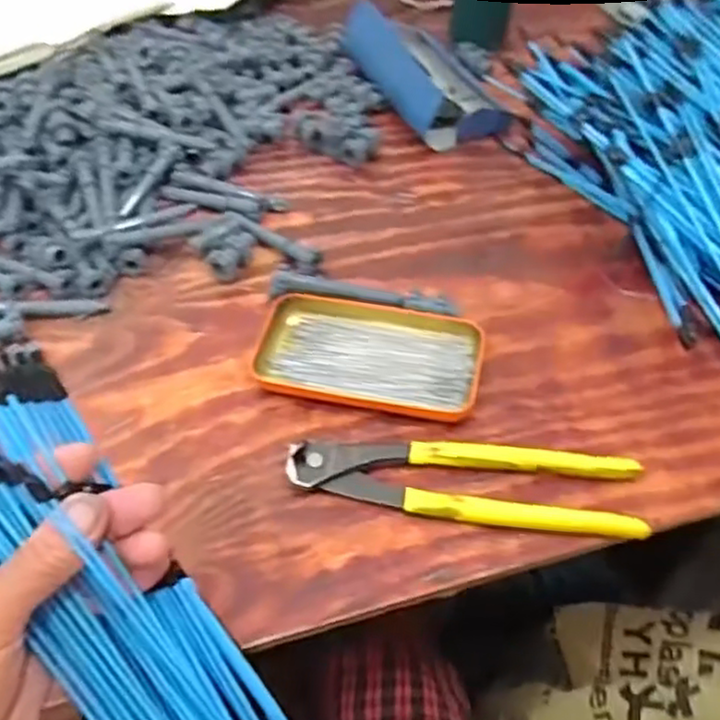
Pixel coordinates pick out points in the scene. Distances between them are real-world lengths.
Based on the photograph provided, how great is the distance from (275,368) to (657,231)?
0.921 feet

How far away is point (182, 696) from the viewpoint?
349 mm

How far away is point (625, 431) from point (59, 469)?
32.4 cm

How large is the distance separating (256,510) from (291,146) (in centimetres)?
37.5

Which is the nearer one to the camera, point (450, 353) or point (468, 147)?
point (450, 353)

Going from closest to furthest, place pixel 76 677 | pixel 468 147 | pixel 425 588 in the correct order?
pixel 76 677 < pixel 425 588 < pixel 468 147

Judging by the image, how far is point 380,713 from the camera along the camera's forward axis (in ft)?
1.828

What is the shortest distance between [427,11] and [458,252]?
363mm

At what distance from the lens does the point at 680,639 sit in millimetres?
750

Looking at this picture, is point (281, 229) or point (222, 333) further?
point (281, 229)

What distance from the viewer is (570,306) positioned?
0.509 meters

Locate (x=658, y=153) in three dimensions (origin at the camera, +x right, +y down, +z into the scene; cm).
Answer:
(20.8, -14.4, 49.7)

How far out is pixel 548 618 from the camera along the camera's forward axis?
927mm

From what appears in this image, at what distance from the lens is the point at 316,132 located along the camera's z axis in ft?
2.044

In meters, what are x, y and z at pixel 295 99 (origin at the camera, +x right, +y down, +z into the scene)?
(-0.061, -0.246, 0.678)

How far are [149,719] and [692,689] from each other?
0.460m

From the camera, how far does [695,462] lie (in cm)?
42.4

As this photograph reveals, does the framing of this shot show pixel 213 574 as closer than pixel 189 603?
No

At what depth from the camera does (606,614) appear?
0.828 meters

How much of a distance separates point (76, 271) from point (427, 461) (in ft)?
0.977

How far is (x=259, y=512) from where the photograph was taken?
418mm

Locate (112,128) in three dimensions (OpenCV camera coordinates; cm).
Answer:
(-20.7, -19.3, 60.1)

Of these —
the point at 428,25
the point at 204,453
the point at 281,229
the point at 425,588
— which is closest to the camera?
the point at 425,588
